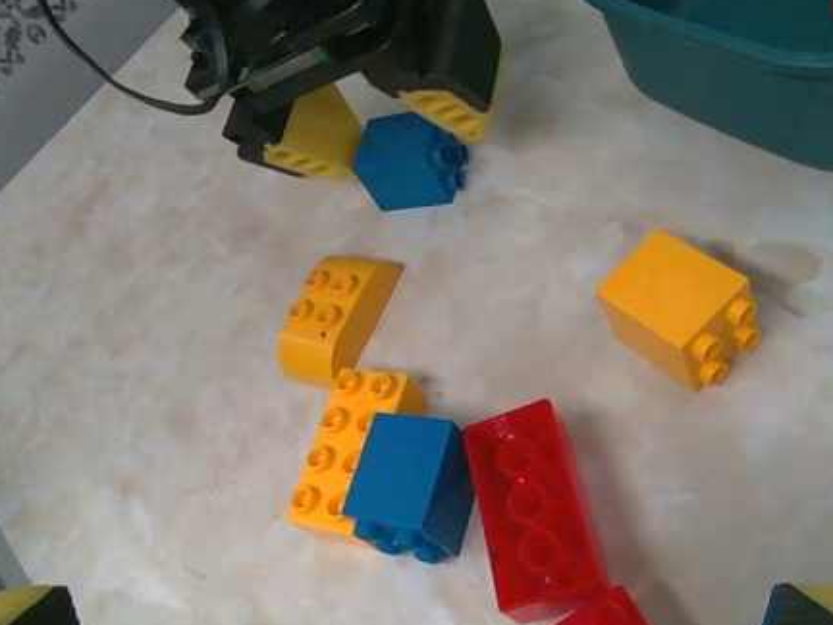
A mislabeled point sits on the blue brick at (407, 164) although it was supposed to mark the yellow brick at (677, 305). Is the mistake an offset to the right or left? left
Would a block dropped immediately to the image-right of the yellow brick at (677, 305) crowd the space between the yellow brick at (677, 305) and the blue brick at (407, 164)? no
